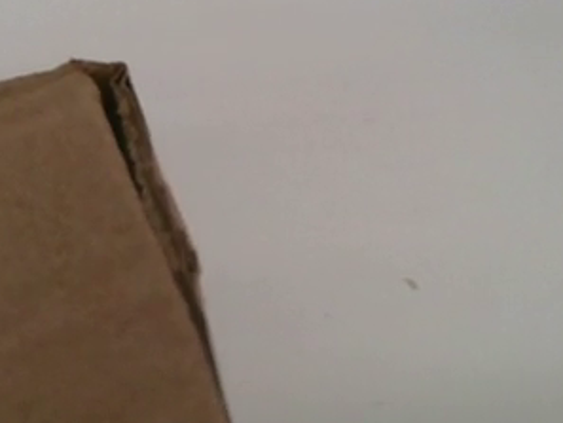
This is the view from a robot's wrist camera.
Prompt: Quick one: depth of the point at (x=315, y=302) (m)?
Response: Roughly 0.264 m from the viewpoint.

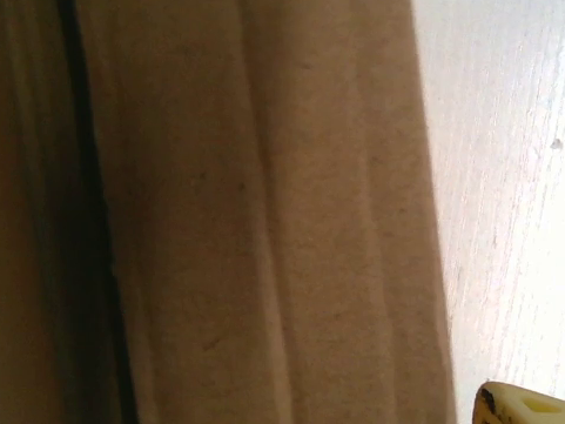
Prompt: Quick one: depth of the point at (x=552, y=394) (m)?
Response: Roughly 0.153 m from the viewpoint.

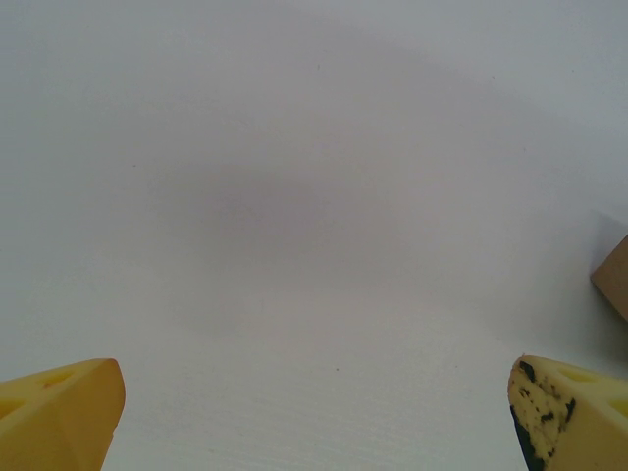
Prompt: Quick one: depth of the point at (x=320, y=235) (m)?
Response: Roughly 0.222 m from the viewpoint.

